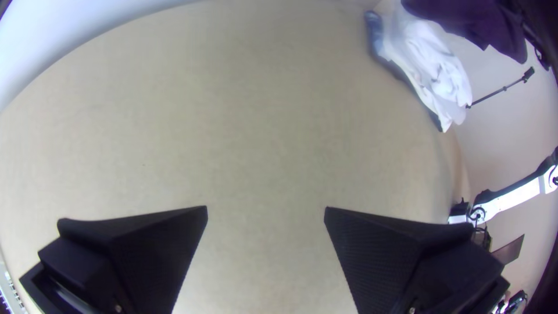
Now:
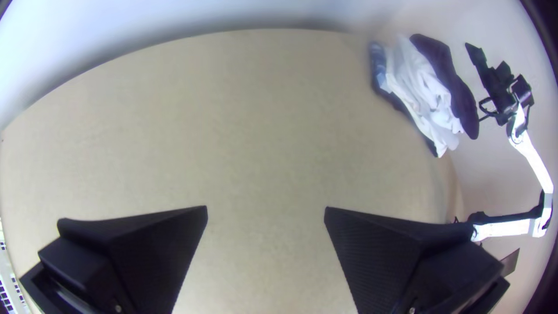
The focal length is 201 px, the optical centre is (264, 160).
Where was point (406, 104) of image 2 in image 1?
[406, 74]
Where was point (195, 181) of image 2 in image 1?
[169, 156]
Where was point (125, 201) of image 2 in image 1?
[98, 183]
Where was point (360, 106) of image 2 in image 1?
[356, 73]
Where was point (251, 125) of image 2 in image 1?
[231, 92]
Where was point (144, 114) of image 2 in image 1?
[118, 90]
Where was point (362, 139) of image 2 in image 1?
[360, 107]
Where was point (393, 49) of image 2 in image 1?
[390, 17]
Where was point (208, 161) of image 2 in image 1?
[183, 134]
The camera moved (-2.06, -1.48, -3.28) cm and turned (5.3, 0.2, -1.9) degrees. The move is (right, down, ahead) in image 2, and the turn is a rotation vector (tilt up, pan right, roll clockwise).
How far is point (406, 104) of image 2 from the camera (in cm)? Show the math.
Same point in image 1: (406, 74)
Lens distortion: too large to triangulate
Estimated depth ~ 39.0 cm
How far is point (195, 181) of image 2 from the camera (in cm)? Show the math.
Same point in image 1: (169, 156)
Lens distortion: too large to triangulate
Estimated depth ~ 23.3 cm
